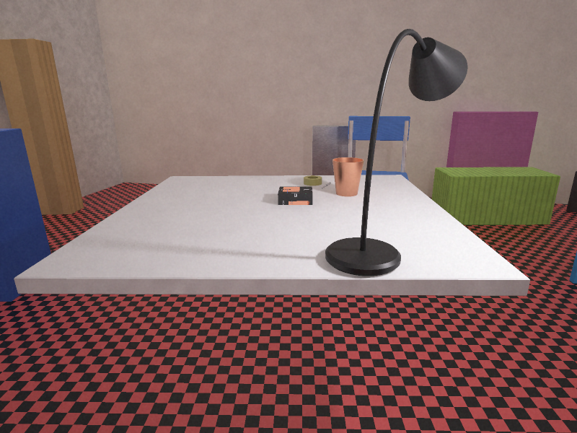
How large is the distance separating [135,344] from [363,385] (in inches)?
37.83

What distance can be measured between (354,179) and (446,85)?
0.340 meters

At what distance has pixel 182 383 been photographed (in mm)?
1360

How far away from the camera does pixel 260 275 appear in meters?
0.561

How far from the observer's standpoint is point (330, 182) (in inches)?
43.68

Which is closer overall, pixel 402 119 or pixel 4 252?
pixel 4 252

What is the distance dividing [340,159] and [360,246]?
18.09 inches

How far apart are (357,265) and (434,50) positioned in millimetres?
391

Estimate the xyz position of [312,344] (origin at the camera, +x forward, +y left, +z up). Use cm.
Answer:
(156.1, -10.3, -54.3)

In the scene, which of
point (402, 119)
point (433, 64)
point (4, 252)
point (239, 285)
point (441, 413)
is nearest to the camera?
point (239, 285)

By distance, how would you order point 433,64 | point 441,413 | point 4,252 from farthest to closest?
1. point 4,252
2. point 441,413
3. point 433,64

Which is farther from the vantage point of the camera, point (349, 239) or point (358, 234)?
point (358, 234)

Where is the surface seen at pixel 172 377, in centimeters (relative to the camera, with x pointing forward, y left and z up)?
(138.9, 44.0, -60.9)

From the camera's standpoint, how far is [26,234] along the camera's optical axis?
6.626ft

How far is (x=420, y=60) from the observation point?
0.640 metres

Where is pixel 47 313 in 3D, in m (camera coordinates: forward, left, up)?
(1.810, 1.184, -0.477)

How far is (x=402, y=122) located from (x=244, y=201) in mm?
1940

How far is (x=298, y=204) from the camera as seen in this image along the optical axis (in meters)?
0.908

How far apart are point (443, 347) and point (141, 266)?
1370 millimetres

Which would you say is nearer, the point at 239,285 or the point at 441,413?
the point at 239,285

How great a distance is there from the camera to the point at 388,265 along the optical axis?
1.815ft

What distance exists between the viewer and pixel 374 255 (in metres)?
0.582

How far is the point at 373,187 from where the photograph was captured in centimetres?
106.0
